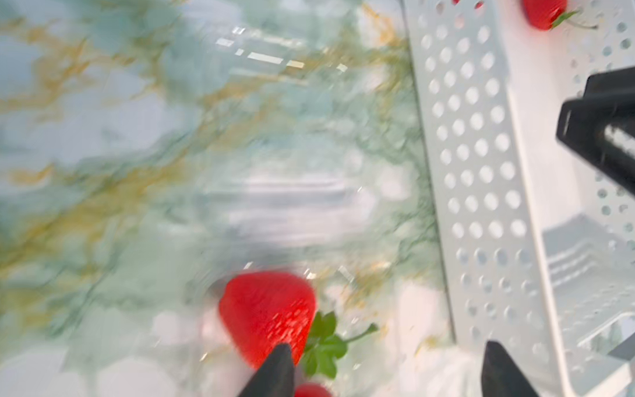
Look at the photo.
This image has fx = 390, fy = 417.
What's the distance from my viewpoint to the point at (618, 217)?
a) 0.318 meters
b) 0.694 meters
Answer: a)
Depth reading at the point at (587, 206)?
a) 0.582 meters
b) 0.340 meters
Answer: b)
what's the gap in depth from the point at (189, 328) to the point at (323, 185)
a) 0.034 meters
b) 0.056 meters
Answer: a)
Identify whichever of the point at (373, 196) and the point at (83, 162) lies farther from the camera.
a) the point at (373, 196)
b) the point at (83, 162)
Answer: a)
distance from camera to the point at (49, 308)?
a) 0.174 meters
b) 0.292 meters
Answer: a)
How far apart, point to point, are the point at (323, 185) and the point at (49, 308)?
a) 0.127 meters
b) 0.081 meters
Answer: a)
